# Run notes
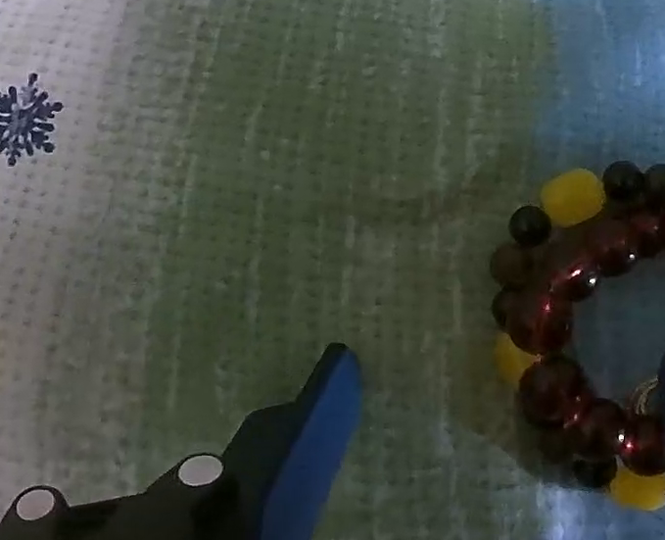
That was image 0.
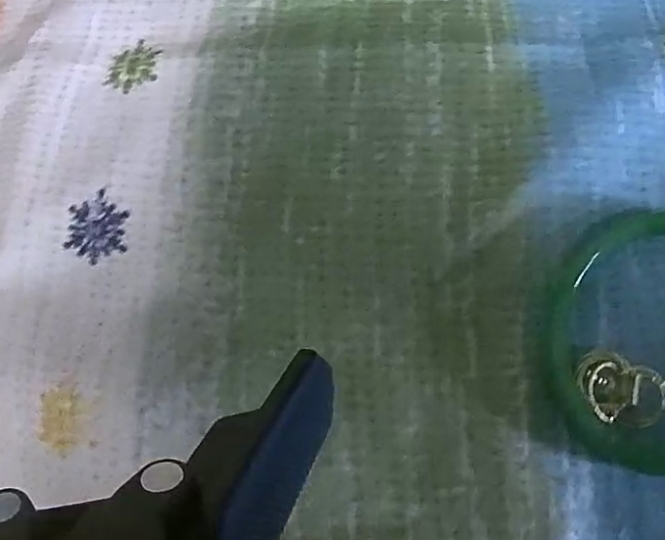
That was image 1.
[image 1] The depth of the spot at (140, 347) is 16 cm.
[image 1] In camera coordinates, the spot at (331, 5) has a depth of 19 cm.
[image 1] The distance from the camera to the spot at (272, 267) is 17 cm.
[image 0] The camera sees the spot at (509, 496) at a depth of 12 cm.
